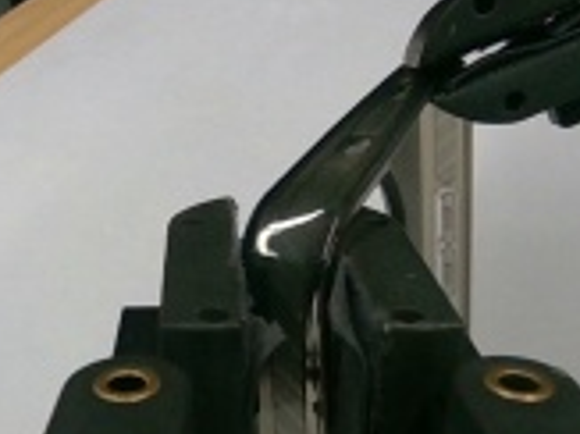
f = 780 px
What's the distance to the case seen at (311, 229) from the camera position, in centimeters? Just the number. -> 9.9
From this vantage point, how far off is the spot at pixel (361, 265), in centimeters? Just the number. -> 9.5
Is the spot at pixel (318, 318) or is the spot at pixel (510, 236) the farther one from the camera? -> spot at pixel (510, 236)
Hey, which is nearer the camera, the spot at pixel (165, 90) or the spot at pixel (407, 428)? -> spot at pixel (407, 428)
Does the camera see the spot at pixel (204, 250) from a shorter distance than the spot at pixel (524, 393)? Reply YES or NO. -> NO
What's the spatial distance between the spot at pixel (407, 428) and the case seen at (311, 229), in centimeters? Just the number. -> 2.8
